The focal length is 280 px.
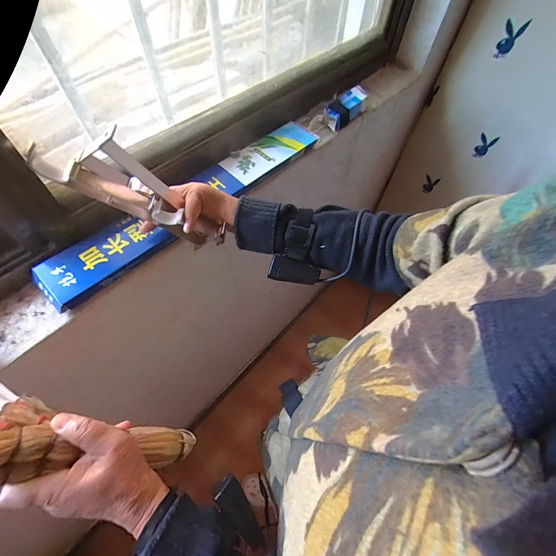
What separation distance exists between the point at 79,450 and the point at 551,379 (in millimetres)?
345

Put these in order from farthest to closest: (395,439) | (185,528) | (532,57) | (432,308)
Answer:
(532,57) > (185,528) > (432,308) > (395,439)

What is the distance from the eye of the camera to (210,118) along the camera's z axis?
44.1cm

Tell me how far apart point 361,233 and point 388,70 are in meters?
0.649

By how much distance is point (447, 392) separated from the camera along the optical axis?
153 millimetres

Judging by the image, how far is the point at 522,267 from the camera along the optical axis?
16.9cm

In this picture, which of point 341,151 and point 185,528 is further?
point 341,151

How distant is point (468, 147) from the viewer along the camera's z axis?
859mm

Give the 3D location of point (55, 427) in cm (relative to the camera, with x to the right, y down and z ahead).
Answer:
(-20.4, 13.7, 25.4)

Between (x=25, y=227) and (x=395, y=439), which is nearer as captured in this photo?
(x=395, y=439)

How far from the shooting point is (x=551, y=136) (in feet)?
2.206

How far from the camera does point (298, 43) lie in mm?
541

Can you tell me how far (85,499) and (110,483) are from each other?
0.021 meters

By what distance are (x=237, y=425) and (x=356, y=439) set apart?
1.381 m

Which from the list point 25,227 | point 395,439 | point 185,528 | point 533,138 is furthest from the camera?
point 533,138

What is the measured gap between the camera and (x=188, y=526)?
0.256 m

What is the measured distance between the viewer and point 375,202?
112.2 centimetres

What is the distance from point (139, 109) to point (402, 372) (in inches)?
27.86

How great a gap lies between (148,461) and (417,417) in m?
0.282

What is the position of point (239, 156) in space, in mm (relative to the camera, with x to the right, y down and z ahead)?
(-69, -216, 492)

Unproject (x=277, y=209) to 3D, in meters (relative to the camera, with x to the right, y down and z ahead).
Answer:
(0.000, -0.088, 0.357)

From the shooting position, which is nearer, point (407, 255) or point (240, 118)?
point (407, 255)

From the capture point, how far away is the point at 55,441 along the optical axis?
24.7 centimetres
